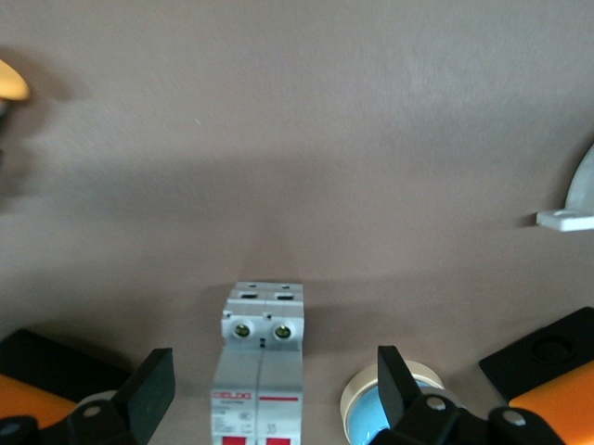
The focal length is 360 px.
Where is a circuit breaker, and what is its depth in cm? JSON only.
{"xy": [261, 371], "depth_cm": 14.5}
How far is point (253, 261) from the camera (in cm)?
18.9
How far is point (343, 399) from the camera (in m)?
0.20
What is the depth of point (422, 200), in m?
0.18
